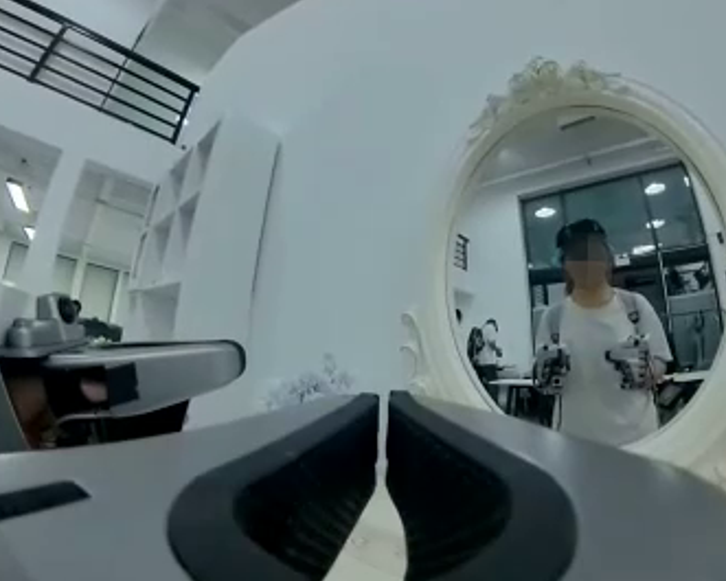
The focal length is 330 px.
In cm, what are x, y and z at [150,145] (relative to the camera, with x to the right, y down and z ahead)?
(-199.6, -125.5, 260.3)

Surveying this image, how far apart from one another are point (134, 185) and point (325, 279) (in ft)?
9.62

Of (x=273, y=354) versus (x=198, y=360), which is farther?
(x=273, y=354)

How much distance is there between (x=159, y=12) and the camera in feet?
10.42

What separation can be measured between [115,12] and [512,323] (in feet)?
17.63

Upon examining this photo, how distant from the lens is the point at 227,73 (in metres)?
2.25

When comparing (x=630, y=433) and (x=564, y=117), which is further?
(x=564, y=117)

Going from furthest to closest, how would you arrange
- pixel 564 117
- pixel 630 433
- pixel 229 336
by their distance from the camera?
pixel 229 336, pixel 564 117, pixel 630 433

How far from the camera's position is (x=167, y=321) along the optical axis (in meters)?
1.45

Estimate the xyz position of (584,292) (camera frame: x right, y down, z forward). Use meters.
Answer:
(0.348, 0.014, 0.462)

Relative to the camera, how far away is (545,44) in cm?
49.5

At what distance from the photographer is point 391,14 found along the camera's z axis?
89.0 centimetres

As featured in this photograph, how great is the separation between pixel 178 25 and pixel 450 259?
5.34 metres

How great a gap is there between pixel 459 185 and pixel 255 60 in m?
2.00

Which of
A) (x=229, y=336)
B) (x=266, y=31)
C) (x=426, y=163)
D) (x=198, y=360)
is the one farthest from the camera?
(x=266, y=31)

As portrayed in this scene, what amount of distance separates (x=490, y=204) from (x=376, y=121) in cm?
43.2

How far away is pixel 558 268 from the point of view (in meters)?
0.50

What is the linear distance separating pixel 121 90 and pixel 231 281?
11.066ft

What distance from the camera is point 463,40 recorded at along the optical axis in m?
0.65

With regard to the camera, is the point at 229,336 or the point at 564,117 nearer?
the point at 564,117

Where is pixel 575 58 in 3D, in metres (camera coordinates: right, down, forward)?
(0.395, -0.420, 0.445)

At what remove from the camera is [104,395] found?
0.14 metres

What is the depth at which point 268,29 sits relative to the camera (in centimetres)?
185.1
